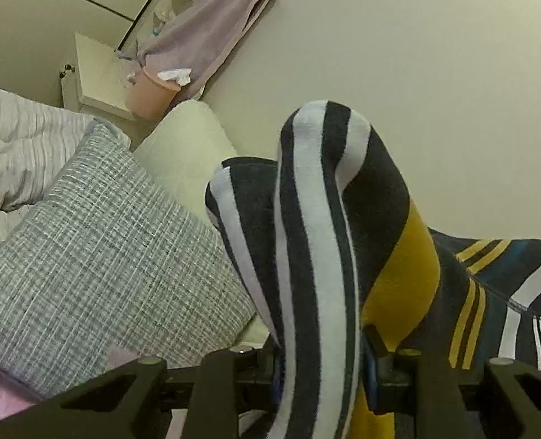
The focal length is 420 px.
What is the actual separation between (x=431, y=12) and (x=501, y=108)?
0.287 metres

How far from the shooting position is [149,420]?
7.9 cm

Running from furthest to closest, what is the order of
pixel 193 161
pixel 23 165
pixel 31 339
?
pixel 193 161 → pixel 23 165 → pixel 31 339

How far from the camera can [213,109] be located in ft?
3.871

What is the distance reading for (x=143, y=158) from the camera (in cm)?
99.3

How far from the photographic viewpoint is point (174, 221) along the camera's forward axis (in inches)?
24.27

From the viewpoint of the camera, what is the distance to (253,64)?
1.104 m

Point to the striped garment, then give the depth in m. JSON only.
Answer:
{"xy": [323, 234], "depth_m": 0.099}

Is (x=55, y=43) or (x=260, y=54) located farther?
(x=55, y=43)

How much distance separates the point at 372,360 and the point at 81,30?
1838 millimetres

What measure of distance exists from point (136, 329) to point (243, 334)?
198 millimetres

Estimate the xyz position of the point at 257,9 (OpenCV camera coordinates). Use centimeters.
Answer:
(-5.6, -61.7, 112.7)

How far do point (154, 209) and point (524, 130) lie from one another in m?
0.610

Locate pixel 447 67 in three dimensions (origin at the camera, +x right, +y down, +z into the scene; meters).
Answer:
(0.333, -0.299, 0.719)

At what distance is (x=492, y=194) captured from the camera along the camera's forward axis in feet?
2.046

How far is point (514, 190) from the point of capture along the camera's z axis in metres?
0.598

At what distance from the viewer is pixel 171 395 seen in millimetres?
94

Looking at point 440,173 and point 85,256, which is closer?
point 85,256
